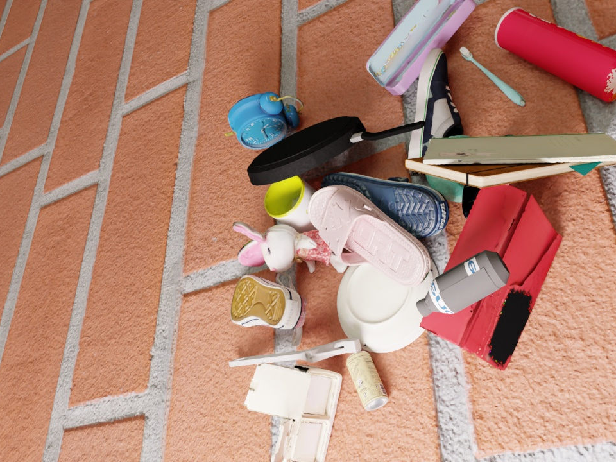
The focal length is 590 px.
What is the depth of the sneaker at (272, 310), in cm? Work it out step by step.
Edges: (232, 299), (304, 319)
Actual size across the line of sight ≈ 12.7 cm
Apparent size = √((304 − 232)² + (319 − 299)²) = 75 px
Depth = focal length × actual size ÷ apparent size = 590 × 12.7 ÷ 75 = 99.9 cm
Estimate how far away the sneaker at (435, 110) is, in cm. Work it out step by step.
Edges: (438, 48), (421, 158)
Actual size across the line of sight ≈ 18.6 cm
Apparent size = √((438 − 421)² + (158 − 48)²) = 111 px
Depth = focal length × actual size ÷ apparent size = 590 × 18.6 ÷ 111 = 98.9 cm
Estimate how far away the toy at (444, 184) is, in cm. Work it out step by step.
Edges: (455, 135), (449, 201)
Actual size across the line of sight ≈ 10.2 cm
Apparent size = √((455 − 449)² + (201 − 135)²) = 66 px
Depth = focal length × actual size ÷ apparent size = 590 × 10.2 ÷ 66 = 91.2 cm
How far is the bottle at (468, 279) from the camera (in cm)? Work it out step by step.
Edges: (418, 311), (504, 263)
Actual size across the line of sight ≈ 11.2 cm
Apparent size = √((504 − 418)² + (311 − 263)²) = 98 px
Depth = focal length × actual size ÷ apparent size = 590 × 11.2 ÷ 98 = 67.4 cm
